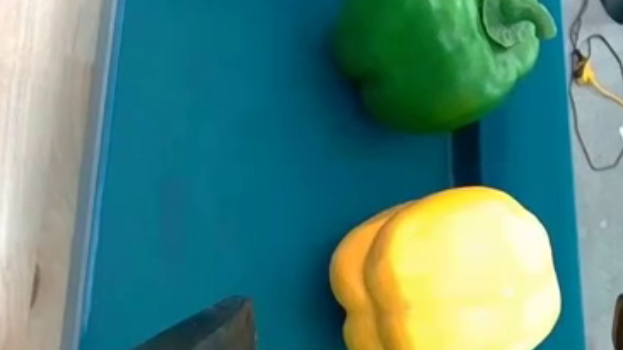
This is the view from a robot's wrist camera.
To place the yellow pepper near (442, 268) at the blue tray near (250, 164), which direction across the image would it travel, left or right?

Left.

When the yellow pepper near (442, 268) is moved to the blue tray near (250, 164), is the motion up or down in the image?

Up.

